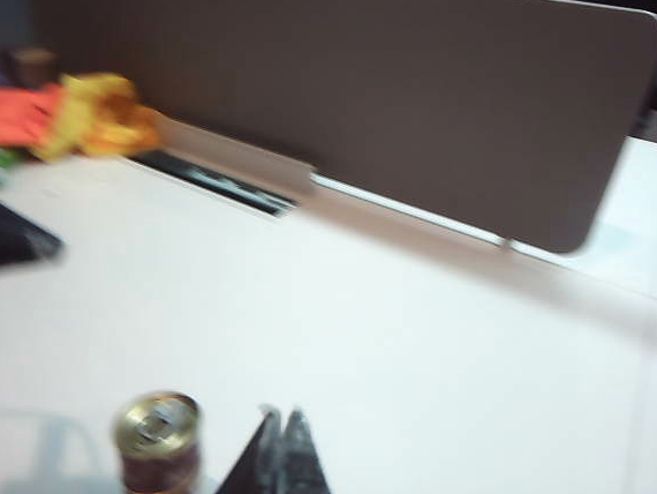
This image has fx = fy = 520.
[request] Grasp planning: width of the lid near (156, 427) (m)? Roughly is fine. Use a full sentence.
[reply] A grasp on the lid near (156, 427) requires a jaw opening of about 0.05 m.
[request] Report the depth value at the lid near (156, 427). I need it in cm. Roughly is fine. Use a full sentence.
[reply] From the viewpoint of this photo, the lid near (156, 427) is 34 cm away.
